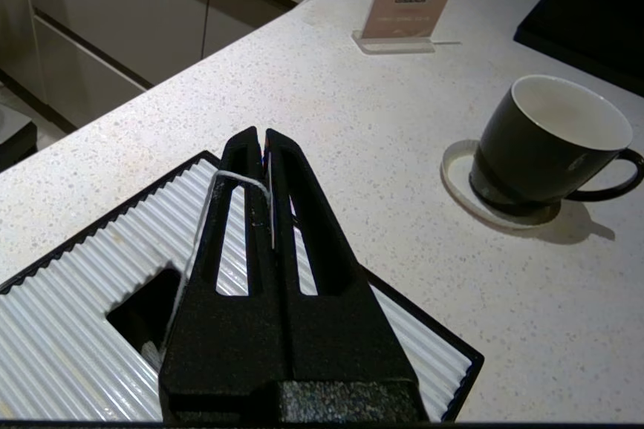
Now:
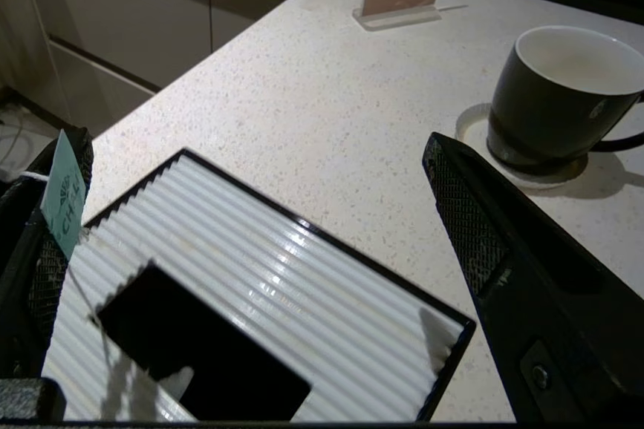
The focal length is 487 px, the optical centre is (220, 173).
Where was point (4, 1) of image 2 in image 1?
out of view
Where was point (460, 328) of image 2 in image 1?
[467, 362]
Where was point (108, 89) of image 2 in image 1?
[88, 72]
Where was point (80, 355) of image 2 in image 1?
[96, 353]
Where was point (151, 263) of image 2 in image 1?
[169, 264]
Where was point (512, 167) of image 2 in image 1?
[491, 204]
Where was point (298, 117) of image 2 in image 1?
[293, 130]
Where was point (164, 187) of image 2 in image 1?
[183, 188]
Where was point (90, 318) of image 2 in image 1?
[105, 315]
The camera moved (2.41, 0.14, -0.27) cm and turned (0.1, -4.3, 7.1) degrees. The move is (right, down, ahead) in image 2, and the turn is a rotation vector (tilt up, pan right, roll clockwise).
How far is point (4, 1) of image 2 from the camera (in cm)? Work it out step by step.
In image 1: out of view, so can't triangulate
Depth by eye ~ 136.2 cm
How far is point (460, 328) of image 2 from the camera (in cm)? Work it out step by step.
In image 1: (467, 362)
Lens distortion: small
Corrected for the turn = (467, 362) rotated by (-0.1, 4.3, -7.1) degrees = (538, 336)
Shift in x = 538 - 460 = 78 px
Pixels from centre = 538 - 220 = 318 px
Depth = (focal length * move right - pixels from centre * move ahead) / shift = (487 * 2.41 - 318 * (-0.27)) / 78 = (1173.67 - (-85.86)) / 78 = 1259.53 / 78 = 16.1 cm
